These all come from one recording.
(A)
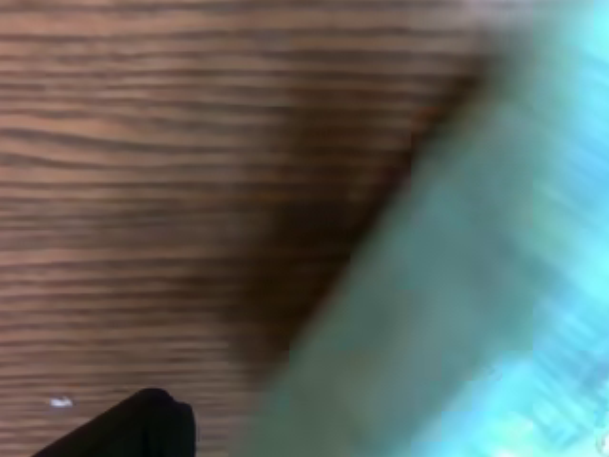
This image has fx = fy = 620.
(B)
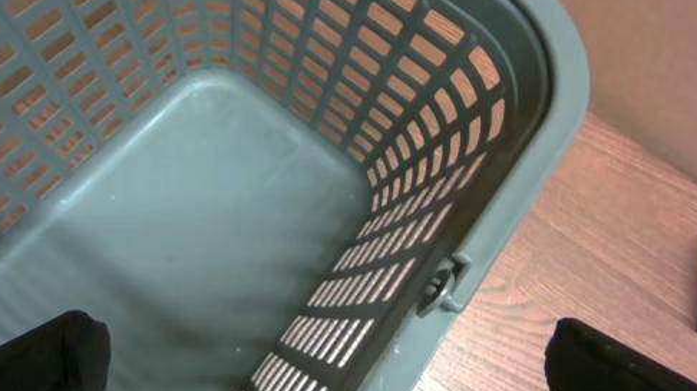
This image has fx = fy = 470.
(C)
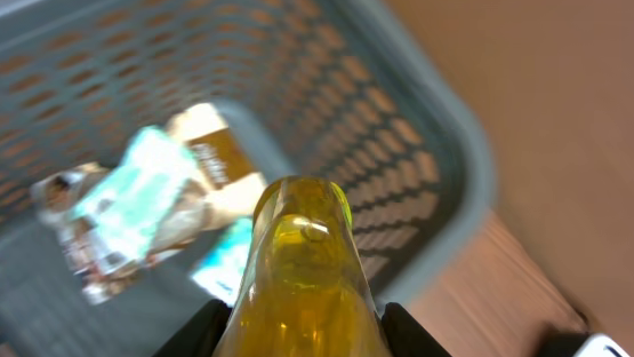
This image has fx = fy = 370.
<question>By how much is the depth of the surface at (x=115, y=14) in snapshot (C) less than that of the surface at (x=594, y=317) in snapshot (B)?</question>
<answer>24.7 centimetres</answer>
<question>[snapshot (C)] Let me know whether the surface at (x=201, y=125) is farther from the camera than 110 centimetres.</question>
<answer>No</answer>
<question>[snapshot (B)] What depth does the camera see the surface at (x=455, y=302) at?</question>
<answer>18.0 centimetres</answer>
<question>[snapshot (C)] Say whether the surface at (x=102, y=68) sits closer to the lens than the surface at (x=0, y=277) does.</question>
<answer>Yes</answer>
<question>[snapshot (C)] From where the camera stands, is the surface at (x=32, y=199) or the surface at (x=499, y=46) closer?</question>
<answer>The surface at (x=32, y=199)</answer>
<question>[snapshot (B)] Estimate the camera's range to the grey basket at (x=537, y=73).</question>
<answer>22.6 centimetres</answer>
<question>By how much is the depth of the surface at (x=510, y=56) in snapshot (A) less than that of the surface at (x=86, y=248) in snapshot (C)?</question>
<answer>25.8 centimetres</answer>
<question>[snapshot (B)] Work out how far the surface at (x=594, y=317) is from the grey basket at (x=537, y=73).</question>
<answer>37.6 centimetres</answer>
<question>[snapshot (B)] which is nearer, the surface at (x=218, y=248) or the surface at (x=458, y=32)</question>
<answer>The surface at (x=458, y=32)</answer>
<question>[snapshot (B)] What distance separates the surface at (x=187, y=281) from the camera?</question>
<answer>41.3 centimetres</answer>
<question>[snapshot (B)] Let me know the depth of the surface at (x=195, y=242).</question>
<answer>42.3 centimetres</answer>
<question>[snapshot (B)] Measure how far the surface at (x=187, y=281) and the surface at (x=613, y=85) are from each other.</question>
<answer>52.7 centimetres</answer>
